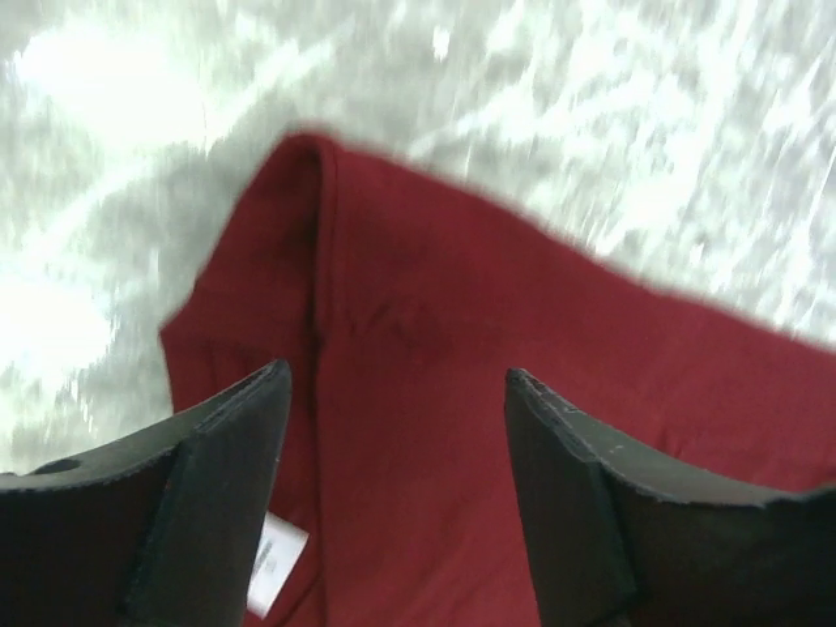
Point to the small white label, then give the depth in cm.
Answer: (274, 575), 20.0cm
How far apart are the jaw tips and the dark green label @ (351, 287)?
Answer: Not in view.
